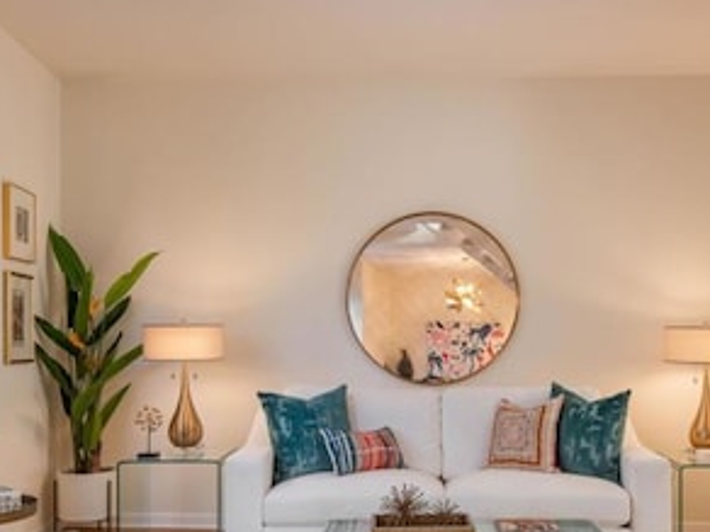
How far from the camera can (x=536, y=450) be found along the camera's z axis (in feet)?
15.0

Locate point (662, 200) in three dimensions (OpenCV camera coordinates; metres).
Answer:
(1.81, -0.38, 5.30)

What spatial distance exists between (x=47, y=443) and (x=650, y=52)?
4.02m

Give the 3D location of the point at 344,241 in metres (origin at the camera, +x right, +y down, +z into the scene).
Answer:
(-0.06, -0.14, 5.46)

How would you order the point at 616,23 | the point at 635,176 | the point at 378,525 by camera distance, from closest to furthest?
the point at 378,525 → the point at 616,23 → the point at 635,176

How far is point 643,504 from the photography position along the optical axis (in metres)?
4.09

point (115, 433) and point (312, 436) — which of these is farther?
point (115, 433)

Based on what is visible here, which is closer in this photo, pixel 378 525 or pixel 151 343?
pixel 378 525

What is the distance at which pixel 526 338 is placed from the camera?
5.31 meters

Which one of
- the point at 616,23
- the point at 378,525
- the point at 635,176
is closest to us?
the point at 378,525

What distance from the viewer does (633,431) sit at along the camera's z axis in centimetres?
483

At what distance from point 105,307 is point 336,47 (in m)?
1.98

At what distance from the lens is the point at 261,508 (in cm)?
423

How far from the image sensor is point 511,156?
541cm

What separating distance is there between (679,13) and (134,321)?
3.46 m

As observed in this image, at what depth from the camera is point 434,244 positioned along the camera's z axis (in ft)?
17.6

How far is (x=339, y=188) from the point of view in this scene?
548 centimetres

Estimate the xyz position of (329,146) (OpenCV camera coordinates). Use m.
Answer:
(-0.14, -0.70, 5.51)

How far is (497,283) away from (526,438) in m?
1.06

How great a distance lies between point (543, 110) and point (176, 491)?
3171 millimetres

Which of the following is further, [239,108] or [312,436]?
[239,108]

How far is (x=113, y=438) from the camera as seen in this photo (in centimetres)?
546

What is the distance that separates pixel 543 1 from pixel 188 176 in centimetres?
237
